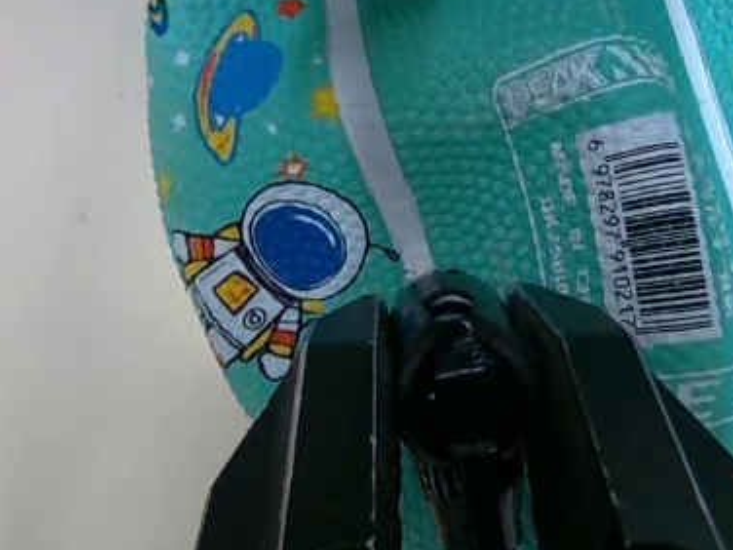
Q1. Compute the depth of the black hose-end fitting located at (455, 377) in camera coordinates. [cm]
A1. 8.3 centimetres

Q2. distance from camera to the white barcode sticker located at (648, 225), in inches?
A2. 4.2 inches

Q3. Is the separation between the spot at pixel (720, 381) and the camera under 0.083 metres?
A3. no

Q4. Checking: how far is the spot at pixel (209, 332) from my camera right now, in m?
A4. 0.117 metres

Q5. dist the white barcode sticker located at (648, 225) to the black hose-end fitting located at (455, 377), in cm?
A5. 4.2 centimetres

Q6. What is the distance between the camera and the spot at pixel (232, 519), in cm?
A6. 6.5 centimetres

